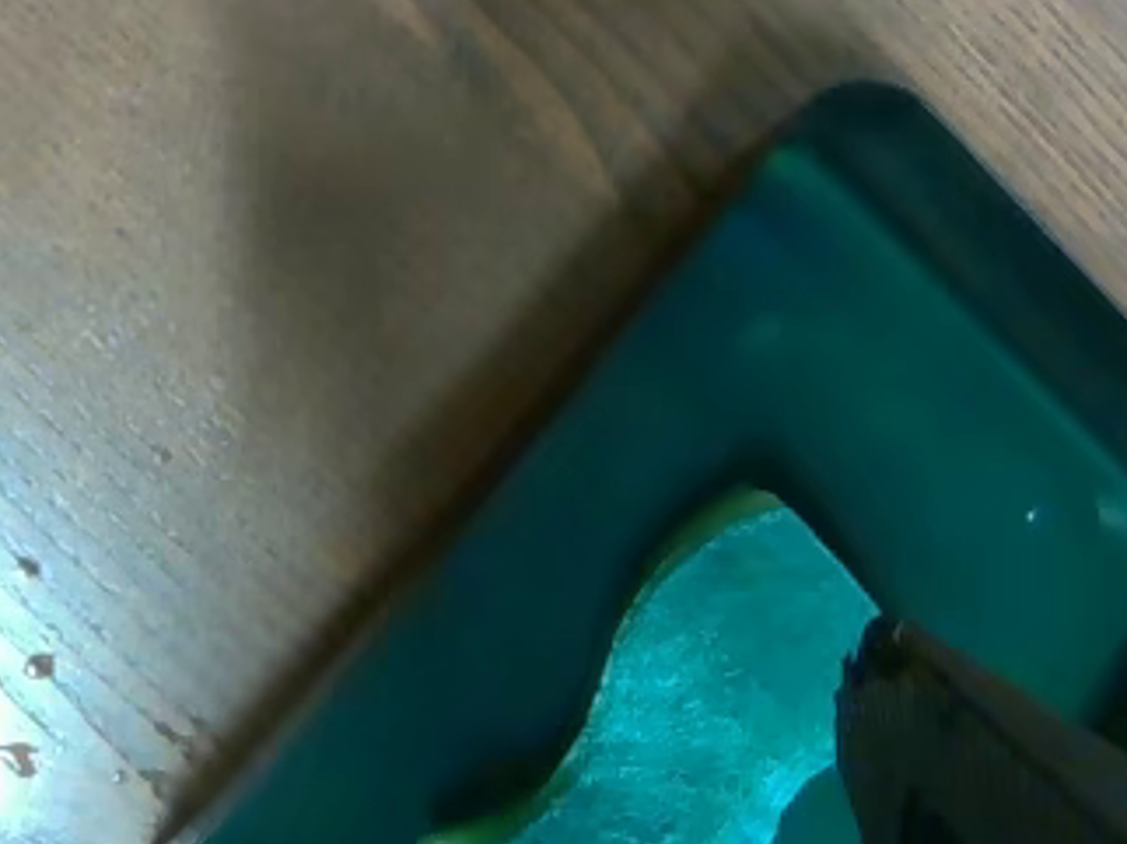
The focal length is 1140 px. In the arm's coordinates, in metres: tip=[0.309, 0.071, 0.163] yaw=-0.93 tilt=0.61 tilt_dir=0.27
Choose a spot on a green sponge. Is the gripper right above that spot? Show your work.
Green sponge: at (656, 810)
Where the gripper would land: (211, 495)
Error right in the image ≈ 0.096 m
Error up in the image ≈ -0.068 m
Image right, in the arm's axes = (cos(yaw), sin(yaw)) = (cos(-0.93), sin(-0.93)) = (0.598, -0.802)
Image up, in the arm's axes = (-sin(yaw), cos(yaw)) = (0.802, 0.598)
Move = error right × image right + error up × image up = 0.096 × (0.598, -0.802) + (-0.068) × (0.802, 0.598) = (0.003, -0.118) m
Goal = tip + move = (0.309, 0.071) + (0.003, -0.118) = (0.312, -0.047) m
Length of the move = √(0.003² + (-0.118)²) = 0.118 m
Lined up (within 0.02 m)? 0.118 ≥ 0.02, so no
